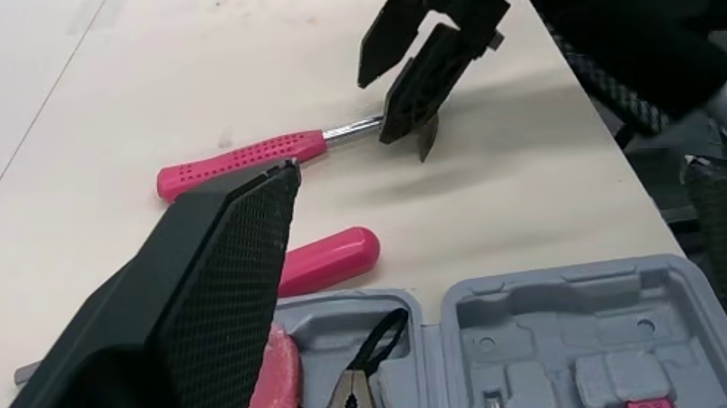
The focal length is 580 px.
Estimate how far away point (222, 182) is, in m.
0.082
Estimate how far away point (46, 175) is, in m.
0.373
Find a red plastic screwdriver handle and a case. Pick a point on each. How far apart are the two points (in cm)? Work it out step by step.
Red plastic screwdriver handle: pixel (304, 146), depth ~ 35.2 cm
Case: pixel (572, 344), depth ~ 24.2 cm
Gap in the image plane ~ 16.0 cm
Depth gap = 35.2 - 24.2 = 11.0 cm
Total distance = sqrt(gap in the image plane**2 + depth gap**2) = sqrt(16.0**2 + 11.0**2) = 19.4 cm
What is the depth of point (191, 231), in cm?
6.9
